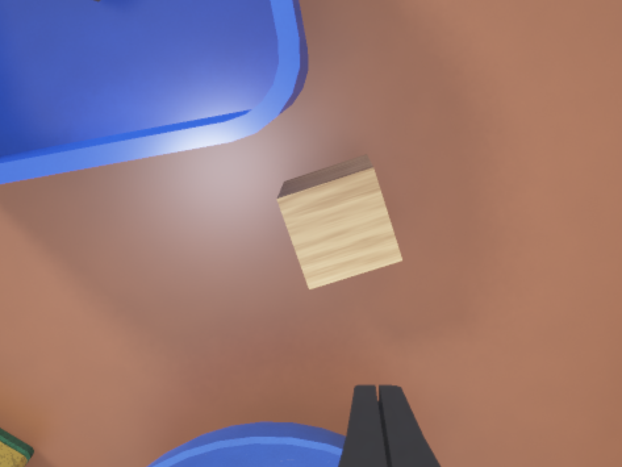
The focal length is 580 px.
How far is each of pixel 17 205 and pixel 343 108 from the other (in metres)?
0.14

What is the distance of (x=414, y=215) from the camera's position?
24.7 cm

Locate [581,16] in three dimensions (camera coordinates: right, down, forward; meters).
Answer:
(0.106, -0.085, 0.224)

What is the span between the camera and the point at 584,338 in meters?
0.26

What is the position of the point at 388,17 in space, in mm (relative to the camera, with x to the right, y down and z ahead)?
(31, -85, 227)

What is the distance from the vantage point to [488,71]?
9.09 inches

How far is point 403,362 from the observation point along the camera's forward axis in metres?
0.27

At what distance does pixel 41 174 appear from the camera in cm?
17.0

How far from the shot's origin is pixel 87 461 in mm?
283

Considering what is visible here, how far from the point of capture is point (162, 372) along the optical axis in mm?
270

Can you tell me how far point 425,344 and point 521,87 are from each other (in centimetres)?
11.8

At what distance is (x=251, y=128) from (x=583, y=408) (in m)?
0.21

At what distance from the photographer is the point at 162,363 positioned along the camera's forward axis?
0.881ft
